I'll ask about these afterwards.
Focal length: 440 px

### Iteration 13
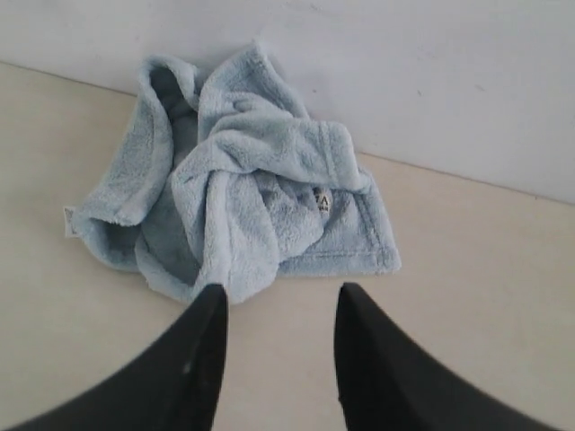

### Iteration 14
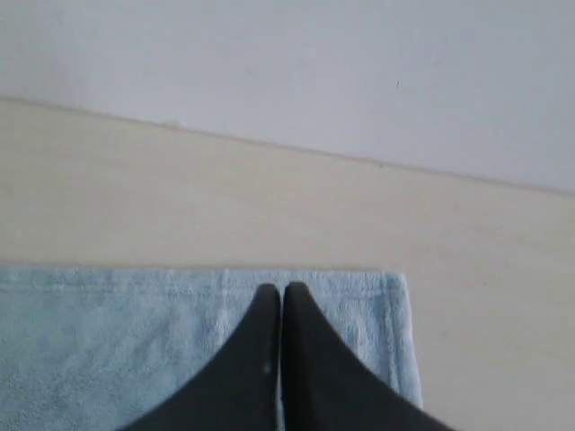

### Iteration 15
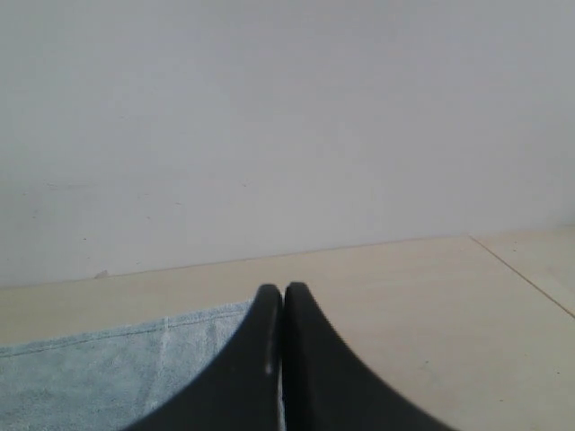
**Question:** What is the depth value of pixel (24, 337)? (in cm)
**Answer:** 54.2 cm

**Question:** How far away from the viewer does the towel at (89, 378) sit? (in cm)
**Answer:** 45.8 cm

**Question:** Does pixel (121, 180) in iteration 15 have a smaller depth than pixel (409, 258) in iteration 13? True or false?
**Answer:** False

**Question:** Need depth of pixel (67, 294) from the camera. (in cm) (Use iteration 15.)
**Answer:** 64.1 cm

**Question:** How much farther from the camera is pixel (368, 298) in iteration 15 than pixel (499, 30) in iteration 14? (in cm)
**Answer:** 26.9 cm

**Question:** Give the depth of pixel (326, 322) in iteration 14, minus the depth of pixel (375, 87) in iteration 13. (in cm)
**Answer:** -31.3 cm

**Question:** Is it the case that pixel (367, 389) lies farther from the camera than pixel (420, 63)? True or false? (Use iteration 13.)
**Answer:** False

